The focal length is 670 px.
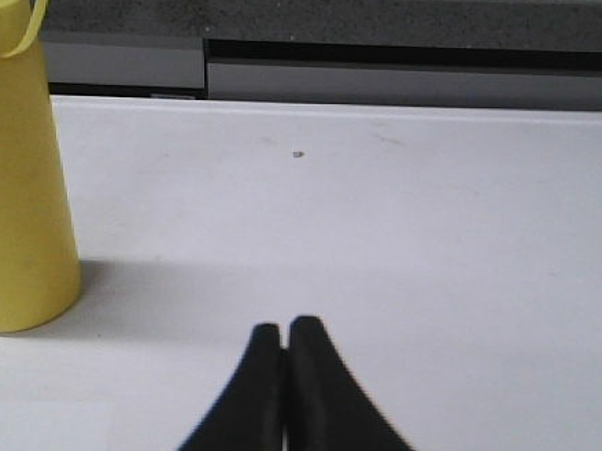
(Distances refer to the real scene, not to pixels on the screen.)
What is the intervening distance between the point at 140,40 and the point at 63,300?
281 millimetres

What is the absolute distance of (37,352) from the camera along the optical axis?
0.33 metres

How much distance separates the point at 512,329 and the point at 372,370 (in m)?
0.08

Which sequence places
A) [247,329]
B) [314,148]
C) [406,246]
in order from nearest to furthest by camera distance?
[247,329]
[406,246]
[314,148]

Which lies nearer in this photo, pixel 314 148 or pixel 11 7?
pixel 11 7

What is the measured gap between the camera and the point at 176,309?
1.192 ft

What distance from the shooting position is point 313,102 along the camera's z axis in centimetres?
58.9

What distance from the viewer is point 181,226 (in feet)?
1.40

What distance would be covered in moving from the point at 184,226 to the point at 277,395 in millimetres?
344

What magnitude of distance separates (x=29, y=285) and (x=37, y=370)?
41mm

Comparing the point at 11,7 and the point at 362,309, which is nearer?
the point at 11,7

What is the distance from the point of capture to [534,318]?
14.43 inches

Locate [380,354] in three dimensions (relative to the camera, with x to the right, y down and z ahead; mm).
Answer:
(39, 64, 342)

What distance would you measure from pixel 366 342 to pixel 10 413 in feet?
0.56

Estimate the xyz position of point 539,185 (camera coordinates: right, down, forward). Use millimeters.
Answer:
(167, -28, 478)

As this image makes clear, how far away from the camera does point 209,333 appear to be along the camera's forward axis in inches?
13.75

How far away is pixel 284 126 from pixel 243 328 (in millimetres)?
231

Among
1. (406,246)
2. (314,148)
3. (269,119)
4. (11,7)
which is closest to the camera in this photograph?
(11,7)

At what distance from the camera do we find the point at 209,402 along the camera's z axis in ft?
1.03

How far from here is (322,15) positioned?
525 mm

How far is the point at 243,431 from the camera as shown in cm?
8.0

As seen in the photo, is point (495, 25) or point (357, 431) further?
point (495, 25)

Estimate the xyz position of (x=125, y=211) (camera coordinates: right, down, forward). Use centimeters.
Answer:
(-11.4, -0.9, 43.8)
